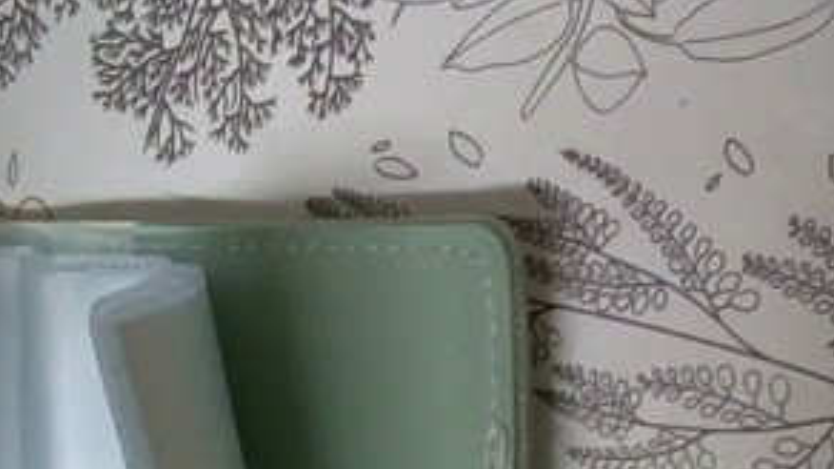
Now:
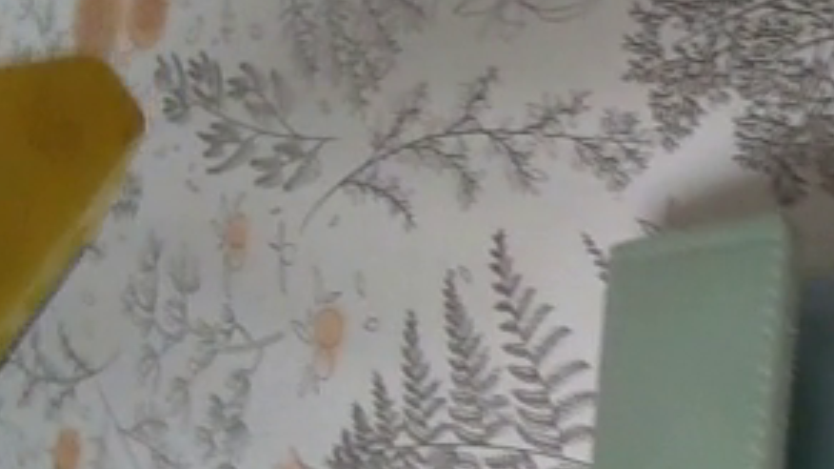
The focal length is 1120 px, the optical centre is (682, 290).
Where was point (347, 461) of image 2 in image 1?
out of view
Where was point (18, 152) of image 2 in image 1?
out of view
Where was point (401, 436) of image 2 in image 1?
out of view
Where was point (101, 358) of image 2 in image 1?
out of view
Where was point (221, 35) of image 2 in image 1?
out of view
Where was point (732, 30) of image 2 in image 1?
out of view
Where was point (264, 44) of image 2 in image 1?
out of view
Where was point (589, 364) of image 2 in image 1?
out of view
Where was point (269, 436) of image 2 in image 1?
out of view
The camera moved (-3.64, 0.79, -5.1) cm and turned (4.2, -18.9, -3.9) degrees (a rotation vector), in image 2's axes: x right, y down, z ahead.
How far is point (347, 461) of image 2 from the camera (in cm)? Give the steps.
Same point in image 1: out of view, so can't triangulate
Estimated depth: about 30.0 cm
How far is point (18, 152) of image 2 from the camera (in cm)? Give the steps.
Same point in image 1: out of view, so can't triangulate
Estimated depth: about 17.2 cm
